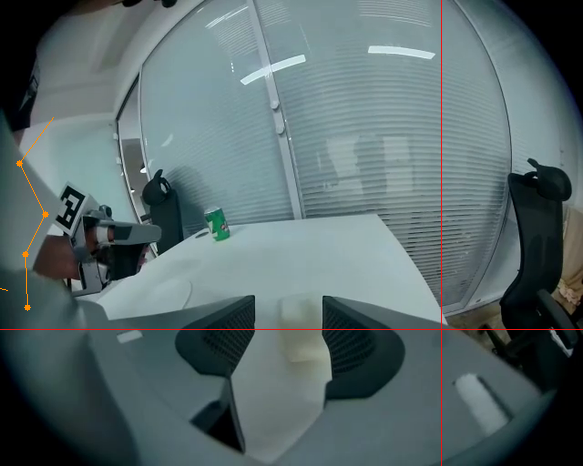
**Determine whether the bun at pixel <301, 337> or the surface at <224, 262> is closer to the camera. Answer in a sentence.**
The bun at pixel <301, 337> sits closer.

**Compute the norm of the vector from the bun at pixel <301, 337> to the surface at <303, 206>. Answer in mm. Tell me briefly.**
roughly 460 mm

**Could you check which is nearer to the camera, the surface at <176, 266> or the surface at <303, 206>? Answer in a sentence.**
It looks like the surface at <176, 266> is nearer.

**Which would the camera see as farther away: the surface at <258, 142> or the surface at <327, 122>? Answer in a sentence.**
The surface at <258, 142> lies farther out.

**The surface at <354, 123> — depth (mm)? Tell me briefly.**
Depth: 360 mm.

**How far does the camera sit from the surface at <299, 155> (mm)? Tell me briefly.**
458 mm or so.

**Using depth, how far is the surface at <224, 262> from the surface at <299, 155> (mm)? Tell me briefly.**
Around 425 mm, point to point.

